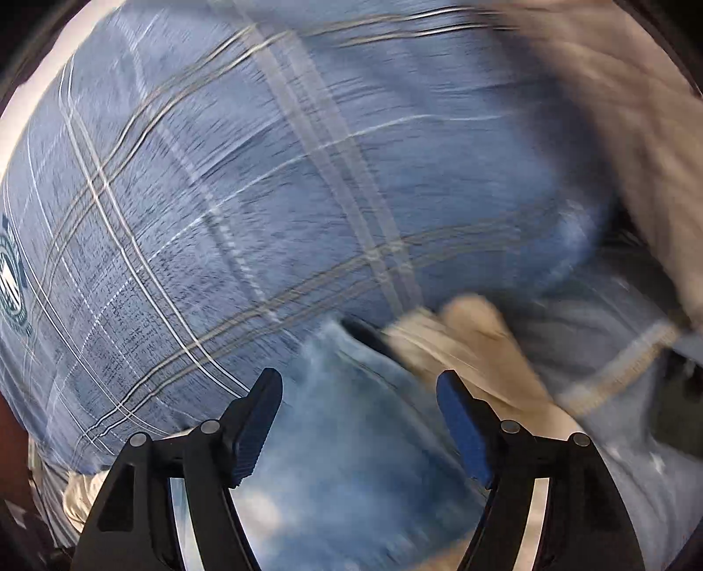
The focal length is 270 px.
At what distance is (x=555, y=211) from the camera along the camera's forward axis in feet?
0.480

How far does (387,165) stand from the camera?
135 mm

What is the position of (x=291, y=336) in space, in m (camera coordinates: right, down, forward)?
(-0.043, 0.024, 0.174)

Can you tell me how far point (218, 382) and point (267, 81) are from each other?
0.213 metres

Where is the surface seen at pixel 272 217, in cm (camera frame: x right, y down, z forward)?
(-4.7, -4.7, 14.3)

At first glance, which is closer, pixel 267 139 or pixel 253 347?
pixel 267 139

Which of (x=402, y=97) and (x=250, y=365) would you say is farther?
(x=250, y=365)

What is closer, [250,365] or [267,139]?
[267,139]

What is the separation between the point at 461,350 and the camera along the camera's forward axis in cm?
14.8

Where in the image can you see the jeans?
[351, 439]

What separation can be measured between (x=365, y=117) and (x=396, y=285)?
101mm

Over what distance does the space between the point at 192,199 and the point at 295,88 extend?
0.289 ft

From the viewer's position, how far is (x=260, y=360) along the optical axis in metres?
0.180

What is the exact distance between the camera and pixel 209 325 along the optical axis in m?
0.169

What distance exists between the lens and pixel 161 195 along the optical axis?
128 mm

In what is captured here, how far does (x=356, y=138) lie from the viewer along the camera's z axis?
0.419 ft

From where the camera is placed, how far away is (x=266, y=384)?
0.094 metres

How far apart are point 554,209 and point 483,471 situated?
0.178 metres
